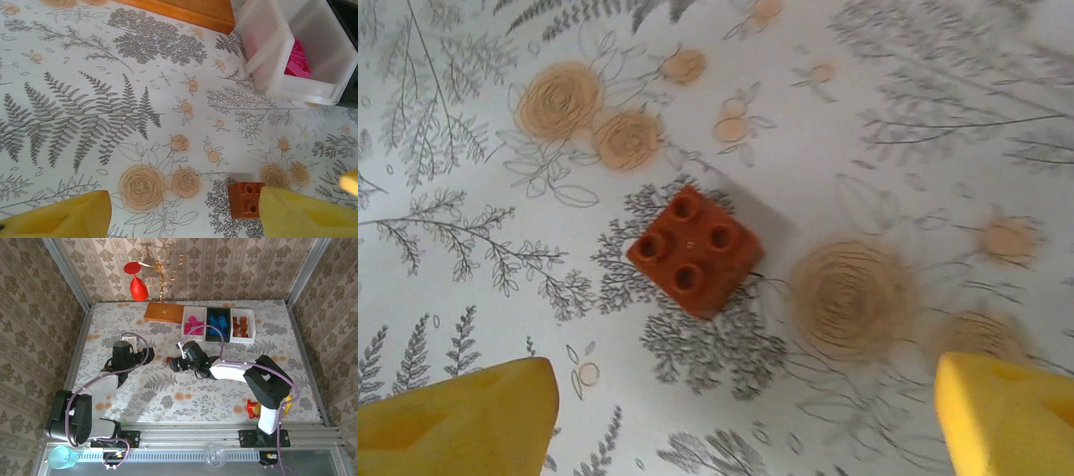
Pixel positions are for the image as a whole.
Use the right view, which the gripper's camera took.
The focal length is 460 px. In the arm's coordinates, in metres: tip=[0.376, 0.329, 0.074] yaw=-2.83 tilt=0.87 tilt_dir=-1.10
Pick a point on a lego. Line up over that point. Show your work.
Lego: pixel (695, 247)
Spot straight below the gripper: (777, 388)
Offset right in the image ≈ -0.021 m
Offset up in the image ≈ 0.042 m
Image right, in the arm's axes = (cos(yaw), sin(yaw)) = (cos(-2.83), sin(-2.83)) = (-0.952, -0.307)
Image up, in the arm's axes = (-sin(yaw), cos(yaw)) = (0.307, -0.952)
Move = offset right × image right + offset up × image up = -0.021 × (-0.952, -0.307) + 0.042 × (0.307, -0.952) = (0.033, -0.034) m
Target = tip + move = (0.376, 0.329) + (0.033, -0.034) = (0.409, 0.295) m
Length of the move = √(0.033² + (-0.034)²) = 0.047 m
Lined up before the move (within 0.02 m)? 0.047 ≥ 0.02, so no
